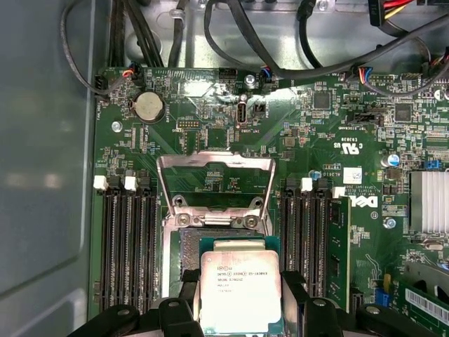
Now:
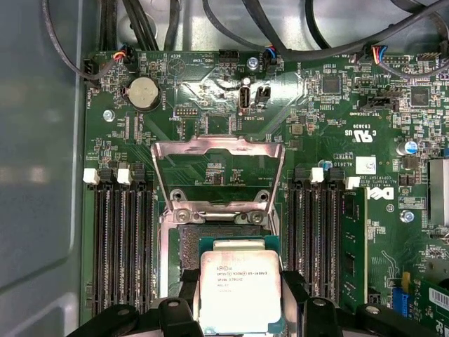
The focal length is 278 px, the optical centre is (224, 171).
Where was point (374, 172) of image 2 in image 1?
[360, 182]
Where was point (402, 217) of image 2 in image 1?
[385, 223]
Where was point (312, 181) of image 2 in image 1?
[302, 190]
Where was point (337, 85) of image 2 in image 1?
[327, 101]
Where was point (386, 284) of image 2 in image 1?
[369, 285]
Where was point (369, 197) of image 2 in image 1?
[355, 205]
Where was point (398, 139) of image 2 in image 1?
[383, 152]
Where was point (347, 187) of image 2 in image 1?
[334, 196]
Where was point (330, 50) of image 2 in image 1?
[321, 70]
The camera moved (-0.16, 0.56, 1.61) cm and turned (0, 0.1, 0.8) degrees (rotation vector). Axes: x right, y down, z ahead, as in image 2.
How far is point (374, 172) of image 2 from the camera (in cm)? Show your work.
In image 1: (360, 182)
Lens distortion: small
Without the rotation = (360, 182) rotated by (0, -0.1, -0.8) degrees = (360, 180)
Shift in x = 360 - 374 = -14 px
Pixels from centre = 360 - 224 = 136 px
Depth = (focal length · move right - pixels from centre · move ahead) / shift = (278 · (-0.16) - 136 · 1.61) / (-14) = (-44.48 - 218.96) / (-14) = -263.44 / (-14) = 18.8 cm
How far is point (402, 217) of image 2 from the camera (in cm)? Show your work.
In image 1: (385, 223)
Lens distortion: small
Without the rotation = (385, 223) rotated by (0, -0.1, -0.8) degrees = (385, 221)
Shift in x = 385 - 402 = -17 px
Pixels from centre = 385 - 224 = 161 px
Depth = (focal length · move right - pixels from centre · move ahead) / shift = (278 · (-0.16) - 161 · 1.61) / (-17) = (-44.48 - 259.21) / (-17) = -303.69 / (-17) = 17.9 cm
